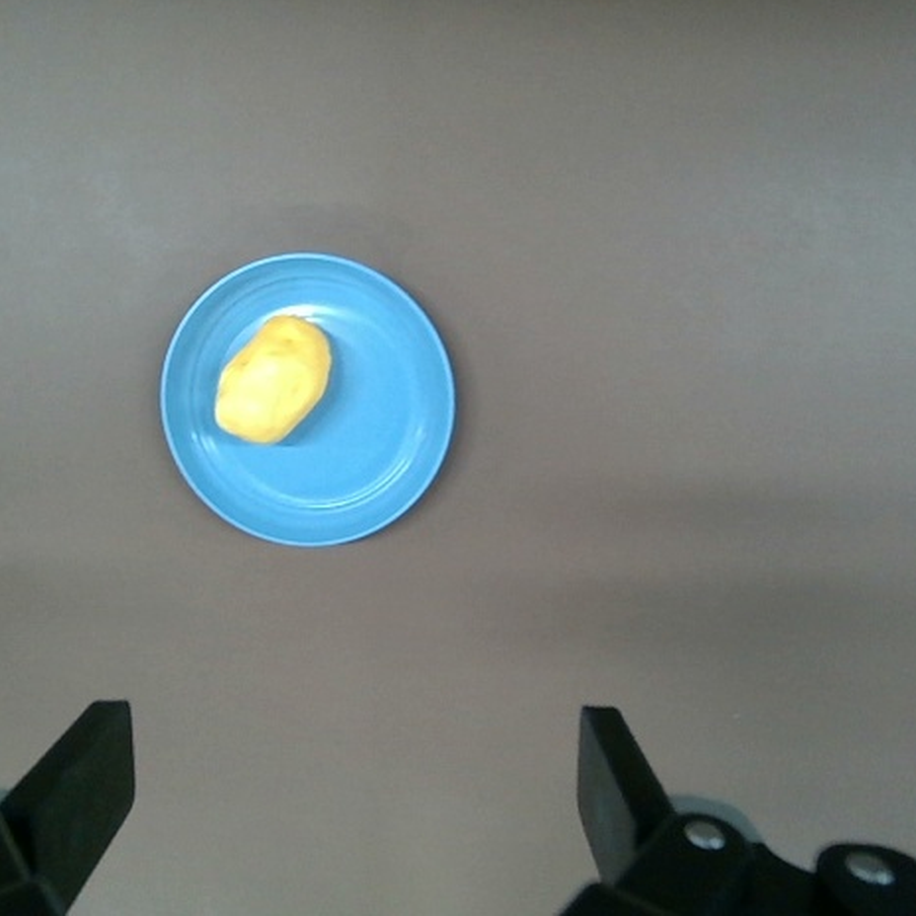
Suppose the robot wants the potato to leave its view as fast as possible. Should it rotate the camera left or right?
right
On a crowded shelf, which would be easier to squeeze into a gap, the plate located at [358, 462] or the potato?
the potato
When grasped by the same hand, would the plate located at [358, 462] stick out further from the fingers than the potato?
yes
